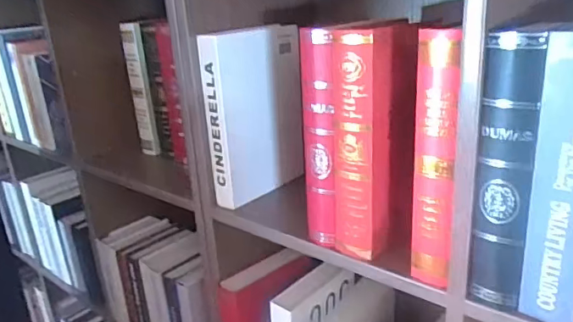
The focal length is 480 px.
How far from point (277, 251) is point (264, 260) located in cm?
2.5

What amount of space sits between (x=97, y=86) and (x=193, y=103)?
39.9 cm

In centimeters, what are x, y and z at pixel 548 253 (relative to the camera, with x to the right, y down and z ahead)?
(23.9, 8.5, 43.4)

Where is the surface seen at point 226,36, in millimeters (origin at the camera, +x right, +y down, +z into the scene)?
(-82, -171, 652)

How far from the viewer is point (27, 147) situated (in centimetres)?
106.9

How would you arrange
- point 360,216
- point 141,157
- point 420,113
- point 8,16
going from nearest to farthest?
point 420,113 < point 360,216 < point 141,157 < point 8,16

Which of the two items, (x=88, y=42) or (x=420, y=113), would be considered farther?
(x=88, y=42)

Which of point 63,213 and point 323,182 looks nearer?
point 323,182

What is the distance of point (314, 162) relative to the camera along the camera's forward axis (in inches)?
23.20

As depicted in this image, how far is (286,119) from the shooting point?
2.566 feet

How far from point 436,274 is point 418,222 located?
0.060m

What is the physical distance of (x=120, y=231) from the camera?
3.463ft

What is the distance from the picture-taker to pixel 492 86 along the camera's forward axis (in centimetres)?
42.5

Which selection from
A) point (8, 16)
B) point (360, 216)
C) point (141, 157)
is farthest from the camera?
point (8, 16)

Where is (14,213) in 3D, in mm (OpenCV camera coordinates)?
(-723, 139, 1266)

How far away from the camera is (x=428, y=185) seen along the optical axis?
495 millimetres

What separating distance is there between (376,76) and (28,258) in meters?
1.225

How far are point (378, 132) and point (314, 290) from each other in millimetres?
321

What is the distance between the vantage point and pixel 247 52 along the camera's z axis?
2.256ft

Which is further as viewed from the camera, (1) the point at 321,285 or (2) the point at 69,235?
(2) the point at 69,235

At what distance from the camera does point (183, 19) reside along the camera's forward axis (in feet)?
2.122

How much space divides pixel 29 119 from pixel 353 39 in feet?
2.840

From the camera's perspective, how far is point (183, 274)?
871 millimetres
